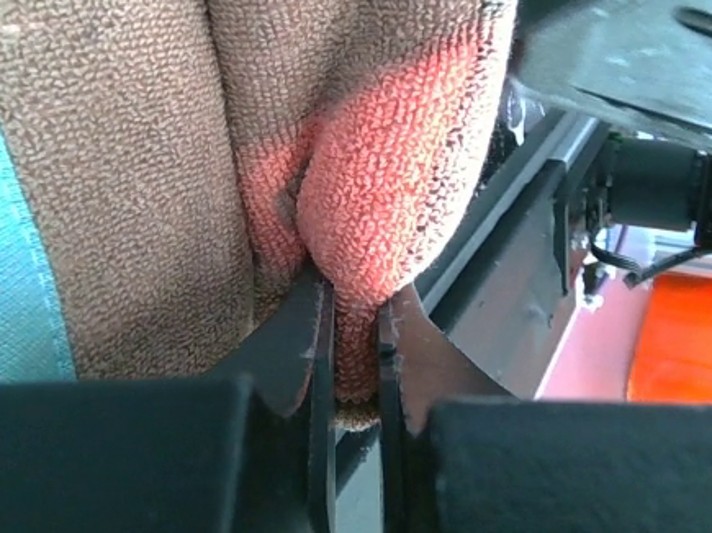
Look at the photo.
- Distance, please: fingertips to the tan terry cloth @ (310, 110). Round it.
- Approx. 2 inches
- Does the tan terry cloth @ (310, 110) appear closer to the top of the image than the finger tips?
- Yes
